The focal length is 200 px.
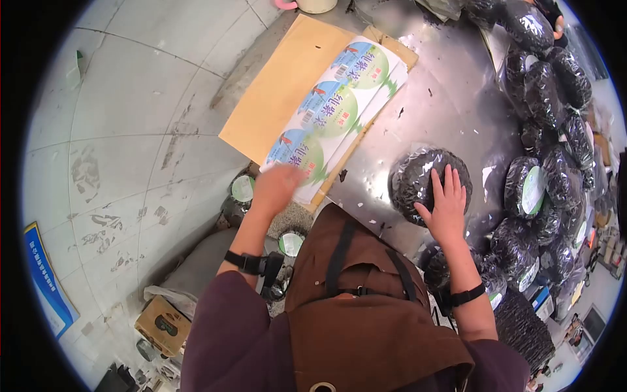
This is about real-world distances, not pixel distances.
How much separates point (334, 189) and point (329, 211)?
6.51 inches

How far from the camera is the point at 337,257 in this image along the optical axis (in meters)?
0.423

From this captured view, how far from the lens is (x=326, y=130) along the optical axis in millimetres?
434

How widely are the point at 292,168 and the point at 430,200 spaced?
0.296m

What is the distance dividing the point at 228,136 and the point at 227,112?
76mm

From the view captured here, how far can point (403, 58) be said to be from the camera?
0.399 m

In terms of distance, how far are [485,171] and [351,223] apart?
45.1cm

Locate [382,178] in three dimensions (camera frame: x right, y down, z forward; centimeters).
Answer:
(14.1, -4.7, 50.2)

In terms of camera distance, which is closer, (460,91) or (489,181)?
(460,91)

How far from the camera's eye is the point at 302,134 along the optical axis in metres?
0.442

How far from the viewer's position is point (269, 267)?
0.348m

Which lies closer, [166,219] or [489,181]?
[489,181]

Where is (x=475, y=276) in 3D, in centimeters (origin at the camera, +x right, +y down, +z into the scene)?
(27.7, 14.9, 28.0)

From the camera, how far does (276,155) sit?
461mm

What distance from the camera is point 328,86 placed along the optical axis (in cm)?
41.6

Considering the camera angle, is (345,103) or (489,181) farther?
(489,181)

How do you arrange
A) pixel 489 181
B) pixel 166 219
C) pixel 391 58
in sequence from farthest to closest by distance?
pixel 166 219, pixel 489 181, pixel 391 58

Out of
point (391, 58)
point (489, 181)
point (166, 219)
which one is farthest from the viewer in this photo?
point (166, 219)

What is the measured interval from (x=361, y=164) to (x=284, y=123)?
0.722 ft

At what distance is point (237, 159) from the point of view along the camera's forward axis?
3.313 ft

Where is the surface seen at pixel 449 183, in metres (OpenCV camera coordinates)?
(0.253, -0.027, 0.360)

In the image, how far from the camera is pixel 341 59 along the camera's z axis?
1.308 feet

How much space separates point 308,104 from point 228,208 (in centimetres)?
101.9
